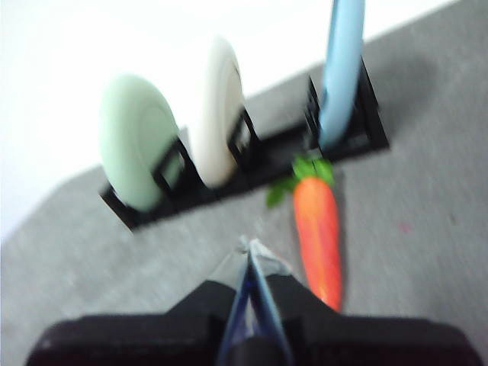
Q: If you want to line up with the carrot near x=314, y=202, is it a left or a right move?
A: Right
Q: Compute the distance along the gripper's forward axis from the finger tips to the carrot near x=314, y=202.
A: 18.1 centimetres
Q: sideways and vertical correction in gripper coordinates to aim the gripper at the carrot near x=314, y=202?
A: Right by 6.2 centimetres, down by 6.4 centimetres
